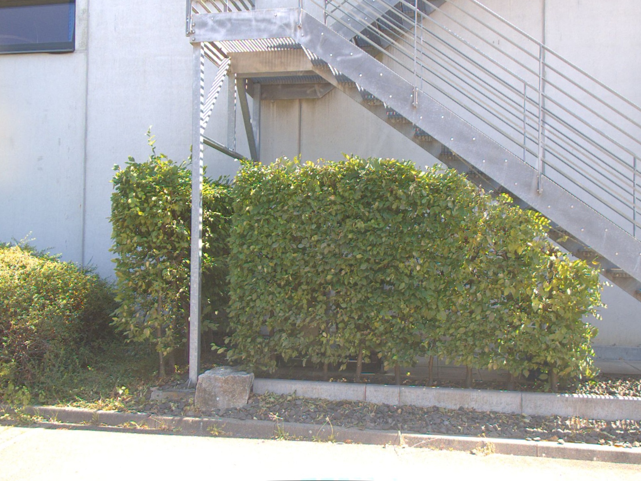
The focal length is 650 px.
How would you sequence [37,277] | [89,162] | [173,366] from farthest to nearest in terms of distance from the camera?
[89,162], [173,366], [37,277]

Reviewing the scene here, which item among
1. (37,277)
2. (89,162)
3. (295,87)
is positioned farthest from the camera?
(89,162)

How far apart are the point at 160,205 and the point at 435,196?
244 cm

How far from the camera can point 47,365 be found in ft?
20.1

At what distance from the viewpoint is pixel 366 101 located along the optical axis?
21.5ft

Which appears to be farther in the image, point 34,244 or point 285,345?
point 34,244

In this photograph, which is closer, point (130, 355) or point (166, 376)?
point (166, 376)

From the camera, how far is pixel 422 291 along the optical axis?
5.45 metres

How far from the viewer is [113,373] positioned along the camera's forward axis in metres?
6.19

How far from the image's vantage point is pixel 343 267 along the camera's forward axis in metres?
5.94

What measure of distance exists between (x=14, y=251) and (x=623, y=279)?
245 inches

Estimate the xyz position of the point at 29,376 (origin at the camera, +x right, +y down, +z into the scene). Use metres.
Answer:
(-2.68, 1.19, 5.95)

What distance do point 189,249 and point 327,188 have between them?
141cm

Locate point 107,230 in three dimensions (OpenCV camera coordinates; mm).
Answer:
(-2769, -128, 8394)

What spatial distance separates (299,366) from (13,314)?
2688 millimetres

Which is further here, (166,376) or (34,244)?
(34,244)

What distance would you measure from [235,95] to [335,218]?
317 cm

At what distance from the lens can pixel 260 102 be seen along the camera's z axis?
25.9 ft

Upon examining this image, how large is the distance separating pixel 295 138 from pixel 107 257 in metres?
2.85

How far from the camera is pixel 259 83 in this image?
26.0ft

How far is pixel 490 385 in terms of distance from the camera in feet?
18.4

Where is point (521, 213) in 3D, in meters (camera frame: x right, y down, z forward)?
(1.64, -0.21, 5.29)

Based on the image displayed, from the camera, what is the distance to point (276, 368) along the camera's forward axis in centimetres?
632
